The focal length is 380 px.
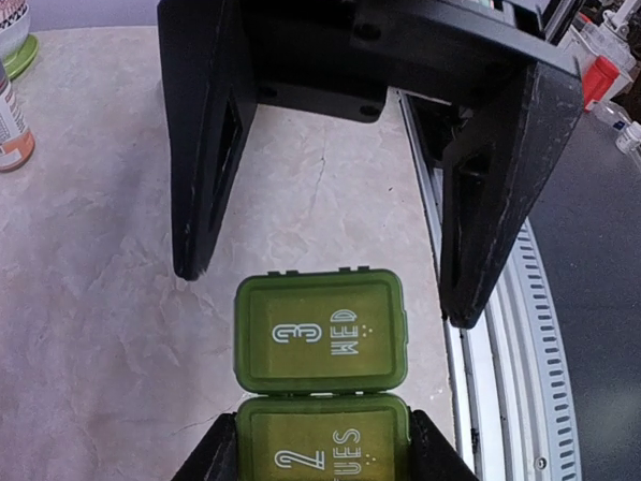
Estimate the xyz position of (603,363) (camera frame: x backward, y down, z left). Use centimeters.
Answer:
(-29.9, 12.5, -29.1)

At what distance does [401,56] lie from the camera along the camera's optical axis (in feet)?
0.324

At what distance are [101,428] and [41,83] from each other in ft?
1.327

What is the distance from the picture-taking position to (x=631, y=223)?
428mm

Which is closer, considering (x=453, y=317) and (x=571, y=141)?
(x=453, y=317)

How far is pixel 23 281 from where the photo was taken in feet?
0.777

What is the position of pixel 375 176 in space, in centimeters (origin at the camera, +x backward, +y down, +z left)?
(-36.1, -6.2, -5.3)

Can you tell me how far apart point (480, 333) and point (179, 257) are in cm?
27.2

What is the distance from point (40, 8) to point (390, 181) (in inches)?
25.92

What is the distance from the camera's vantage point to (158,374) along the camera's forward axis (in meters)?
0.231

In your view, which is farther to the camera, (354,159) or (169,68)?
(354,159)

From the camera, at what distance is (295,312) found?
0.281 feet

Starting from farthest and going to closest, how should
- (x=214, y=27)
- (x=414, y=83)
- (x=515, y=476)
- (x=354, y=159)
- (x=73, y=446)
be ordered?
(x=354, y=159)
(x=515, y=476)
(x=73, y=446)
(x=414, y=83)
(x=214, y=27)

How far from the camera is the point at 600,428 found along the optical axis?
262 mm

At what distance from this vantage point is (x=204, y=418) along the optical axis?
22.3 centimetres

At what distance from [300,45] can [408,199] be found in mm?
263

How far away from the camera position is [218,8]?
82 mm

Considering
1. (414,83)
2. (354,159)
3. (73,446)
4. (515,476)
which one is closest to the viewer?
(414,83)

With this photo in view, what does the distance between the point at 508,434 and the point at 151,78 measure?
50.1 cm

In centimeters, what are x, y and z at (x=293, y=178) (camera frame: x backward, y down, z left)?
(-34.0, -5.6, 2.4)

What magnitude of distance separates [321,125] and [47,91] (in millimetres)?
331

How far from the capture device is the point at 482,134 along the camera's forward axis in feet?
0.359

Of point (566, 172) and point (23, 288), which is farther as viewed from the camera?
point (566, 172)
